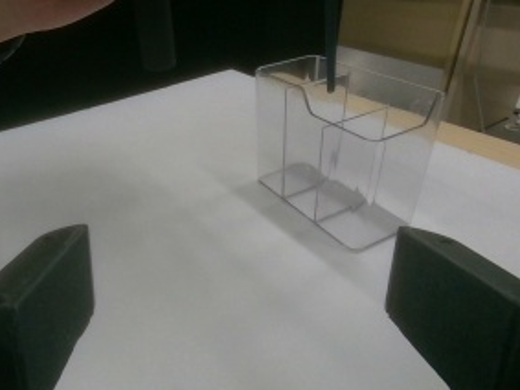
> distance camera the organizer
24.5 centimetres
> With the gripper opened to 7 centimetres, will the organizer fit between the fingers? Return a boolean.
false
